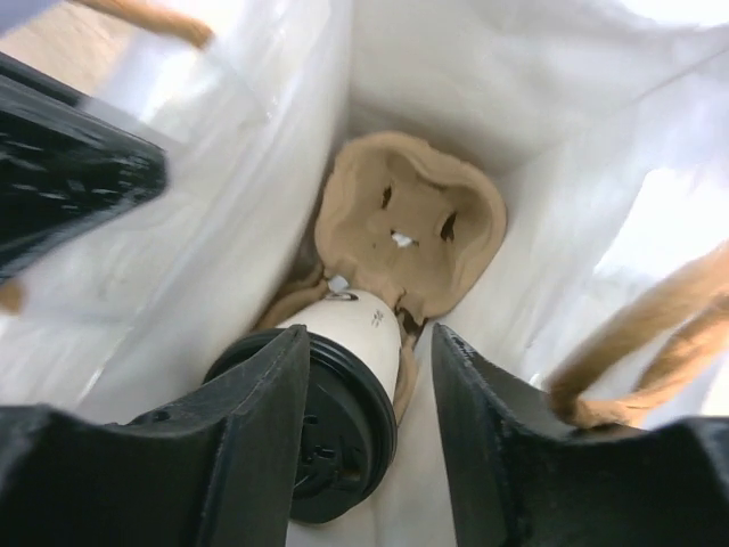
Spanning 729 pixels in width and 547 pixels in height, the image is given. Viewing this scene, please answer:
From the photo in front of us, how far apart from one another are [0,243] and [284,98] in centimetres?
10.3

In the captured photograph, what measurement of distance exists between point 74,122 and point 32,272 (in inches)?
1.43

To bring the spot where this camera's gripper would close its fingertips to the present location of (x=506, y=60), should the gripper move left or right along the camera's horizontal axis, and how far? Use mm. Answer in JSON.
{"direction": "right", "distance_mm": 53}

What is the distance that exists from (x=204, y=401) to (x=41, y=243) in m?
0.05

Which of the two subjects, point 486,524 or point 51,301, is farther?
point 51,301

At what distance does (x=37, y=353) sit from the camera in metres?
0.11

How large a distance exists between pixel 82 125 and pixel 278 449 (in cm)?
7.8

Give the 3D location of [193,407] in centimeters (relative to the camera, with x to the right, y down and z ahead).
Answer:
(-3.2, 2.3, 7.9)

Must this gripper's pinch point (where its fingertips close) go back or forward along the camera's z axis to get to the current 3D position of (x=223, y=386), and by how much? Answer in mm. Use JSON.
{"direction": "back", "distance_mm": 59}

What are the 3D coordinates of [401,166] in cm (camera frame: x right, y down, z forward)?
(1.7, -7.0, 27.6)

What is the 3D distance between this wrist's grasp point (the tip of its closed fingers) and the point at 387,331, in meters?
0.10

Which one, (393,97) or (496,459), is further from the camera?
(393,97)

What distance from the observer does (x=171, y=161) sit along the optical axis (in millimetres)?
120

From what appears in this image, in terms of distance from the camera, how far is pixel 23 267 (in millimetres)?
92

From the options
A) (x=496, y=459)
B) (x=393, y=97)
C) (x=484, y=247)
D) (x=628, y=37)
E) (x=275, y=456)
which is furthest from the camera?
(x=484, y=247)

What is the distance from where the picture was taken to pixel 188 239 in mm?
147

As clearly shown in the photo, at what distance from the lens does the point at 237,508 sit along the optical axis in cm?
7.2

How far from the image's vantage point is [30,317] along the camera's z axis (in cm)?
10.3

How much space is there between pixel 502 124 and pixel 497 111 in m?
0.01

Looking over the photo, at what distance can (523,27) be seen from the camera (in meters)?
0.15

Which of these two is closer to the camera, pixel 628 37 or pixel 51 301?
pixel 51 301

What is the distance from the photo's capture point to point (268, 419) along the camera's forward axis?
0.298ft

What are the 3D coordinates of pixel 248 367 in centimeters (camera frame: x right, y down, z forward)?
(-2.9, 2.0, 10.3)

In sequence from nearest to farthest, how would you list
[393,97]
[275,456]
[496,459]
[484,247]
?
[496,459]
[275,456]
[393,97]
[484,247]

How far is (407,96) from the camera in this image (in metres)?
0.22

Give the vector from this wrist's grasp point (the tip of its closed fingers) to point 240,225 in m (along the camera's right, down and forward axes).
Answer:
(-0.051, -0.040, 0.028)

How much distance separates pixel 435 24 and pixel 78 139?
135 millimetres
